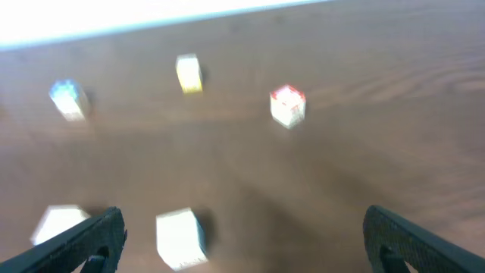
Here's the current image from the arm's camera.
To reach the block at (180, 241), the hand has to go left.
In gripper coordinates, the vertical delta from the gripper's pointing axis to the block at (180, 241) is 3.3 inches down.
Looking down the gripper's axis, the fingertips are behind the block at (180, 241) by 2.7 inches.
